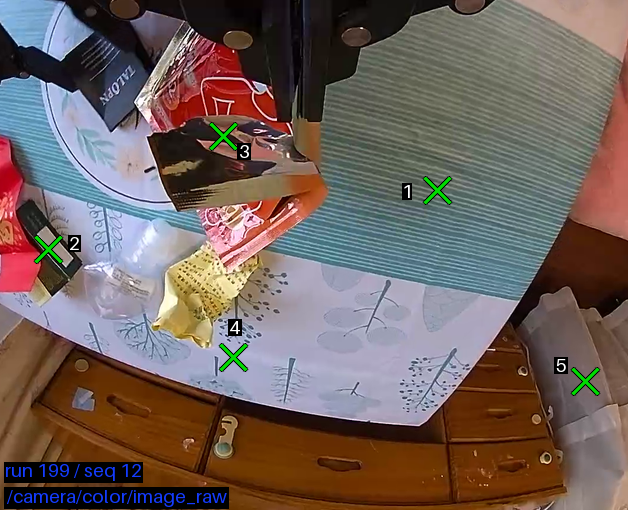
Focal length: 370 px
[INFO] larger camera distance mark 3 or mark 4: Mark 4
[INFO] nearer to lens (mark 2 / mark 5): Mark 2
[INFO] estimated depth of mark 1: 0.245 metres
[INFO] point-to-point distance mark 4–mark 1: 0.267 metres
